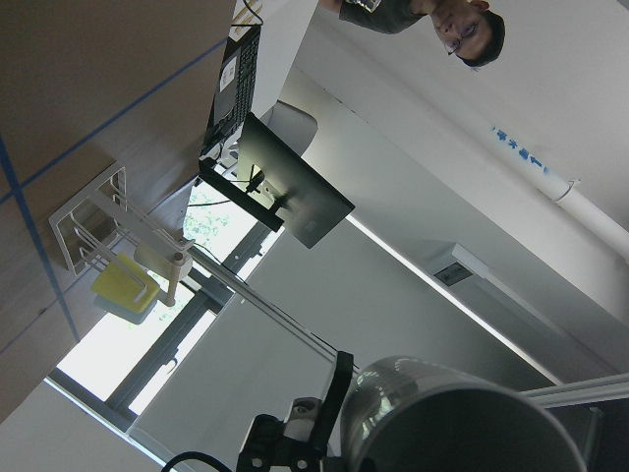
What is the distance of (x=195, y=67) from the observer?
702 mm

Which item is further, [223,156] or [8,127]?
[223,156]

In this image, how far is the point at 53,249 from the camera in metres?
0.70

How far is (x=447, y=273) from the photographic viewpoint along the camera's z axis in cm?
276.9

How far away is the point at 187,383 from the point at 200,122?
182.1 cm

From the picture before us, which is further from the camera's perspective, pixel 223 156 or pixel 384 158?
pixel 384 158

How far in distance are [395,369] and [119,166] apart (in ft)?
2.03

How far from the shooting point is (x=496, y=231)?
242.0 cm

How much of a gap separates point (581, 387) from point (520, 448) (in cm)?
84.2

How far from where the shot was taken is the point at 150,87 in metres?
0.63

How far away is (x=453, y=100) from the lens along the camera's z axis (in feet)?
7.96

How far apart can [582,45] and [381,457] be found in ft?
8.52

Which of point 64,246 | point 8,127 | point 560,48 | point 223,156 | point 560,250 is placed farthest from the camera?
point 560,250

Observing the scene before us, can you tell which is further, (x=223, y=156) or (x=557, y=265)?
(x=557, y=265)

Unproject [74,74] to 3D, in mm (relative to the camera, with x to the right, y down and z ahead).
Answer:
(-248, -170, 470)

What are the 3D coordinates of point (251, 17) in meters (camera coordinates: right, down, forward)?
(-0.144, -0.500, 1.030)

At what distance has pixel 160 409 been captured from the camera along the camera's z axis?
2297mm

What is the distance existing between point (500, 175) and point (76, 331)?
219.2cm

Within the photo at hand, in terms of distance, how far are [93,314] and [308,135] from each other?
1529 millimetres

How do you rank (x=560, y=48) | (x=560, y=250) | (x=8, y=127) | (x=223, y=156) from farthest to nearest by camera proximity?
(x=560, y=250), (x=560, y=48), (x=223, y=156), (x=8, y=127)

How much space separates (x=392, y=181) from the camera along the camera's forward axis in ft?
8.41

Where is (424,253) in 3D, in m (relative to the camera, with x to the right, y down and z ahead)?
(0.683, 0.091, 2.860)

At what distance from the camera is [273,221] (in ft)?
4.04
